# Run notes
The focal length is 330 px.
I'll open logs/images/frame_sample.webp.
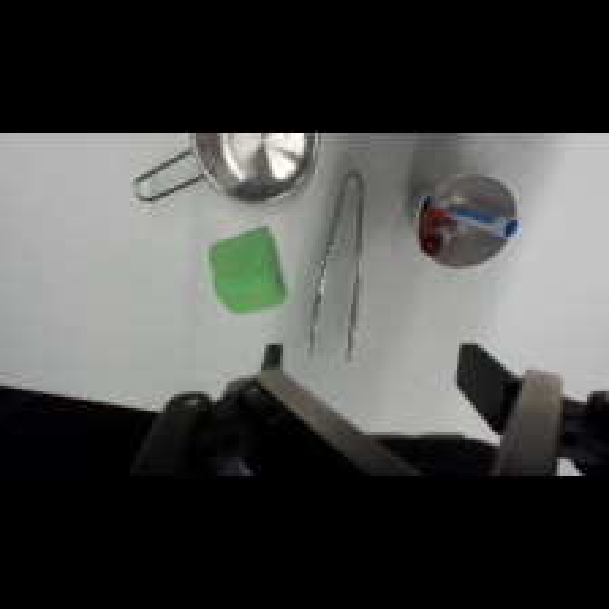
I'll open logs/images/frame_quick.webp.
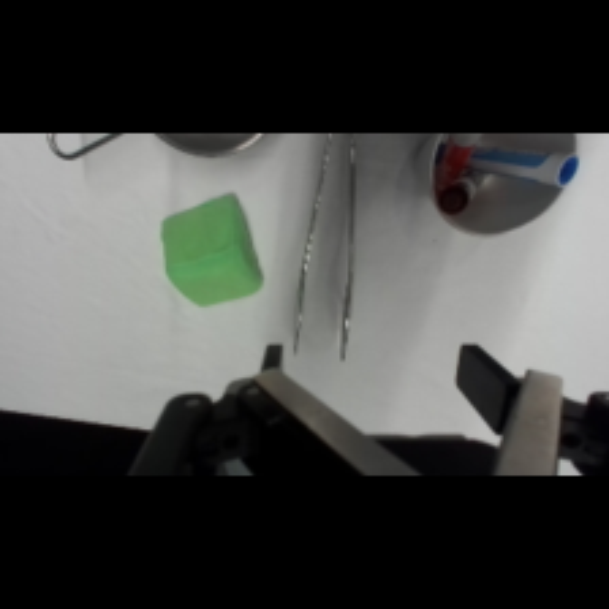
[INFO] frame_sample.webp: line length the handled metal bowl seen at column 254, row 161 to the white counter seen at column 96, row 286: 0.291 meters
